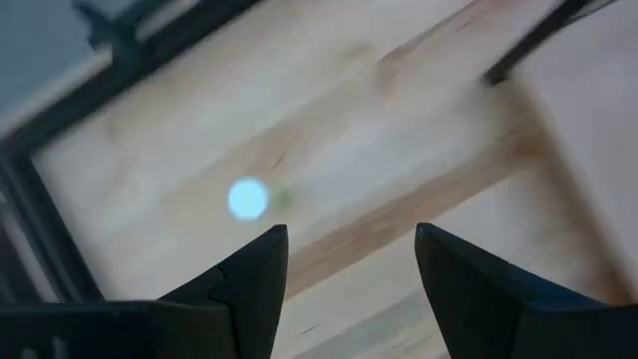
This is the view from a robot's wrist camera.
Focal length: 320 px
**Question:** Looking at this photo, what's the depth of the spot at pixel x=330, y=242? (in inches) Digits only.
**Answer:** 10.2

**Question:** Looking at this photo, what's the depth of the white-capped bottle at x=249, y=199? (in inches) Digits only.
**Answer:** 7.9

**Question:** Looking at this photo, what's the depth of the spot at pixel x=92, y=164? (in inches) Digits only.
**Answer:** 11.1

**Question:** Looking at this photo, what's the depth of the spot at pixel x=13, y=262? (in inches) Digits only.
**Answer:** 11.1

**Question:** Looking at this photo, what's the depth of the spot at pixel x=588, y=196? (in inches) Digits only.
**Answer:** 7.9

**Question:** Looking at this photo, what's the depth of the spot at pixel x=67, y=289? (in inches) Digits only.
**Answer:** 10.7

